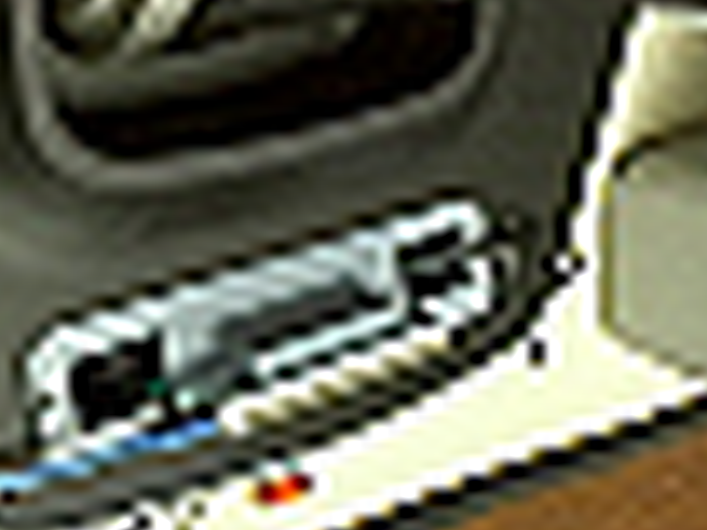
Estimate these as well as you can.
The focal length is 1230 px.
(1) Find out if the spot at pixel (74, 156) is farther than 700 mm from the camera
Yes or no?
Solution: no
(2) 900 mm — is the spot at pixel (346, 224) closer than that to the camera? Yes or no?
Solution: yes
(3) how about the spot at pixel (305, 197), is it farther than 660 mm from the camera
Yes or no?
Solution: no
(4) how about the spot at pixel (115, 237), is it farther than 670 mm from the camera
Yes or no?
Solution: no
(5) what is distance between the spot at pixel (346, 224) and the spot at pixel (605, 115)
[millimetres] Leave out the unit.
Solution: 165
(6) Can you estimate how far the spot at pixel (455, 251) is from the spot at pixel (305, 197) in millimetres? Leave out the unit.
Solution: 90
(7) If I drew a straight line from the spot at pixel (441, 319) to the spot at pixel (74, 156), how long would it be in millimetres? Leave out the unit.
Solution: 179
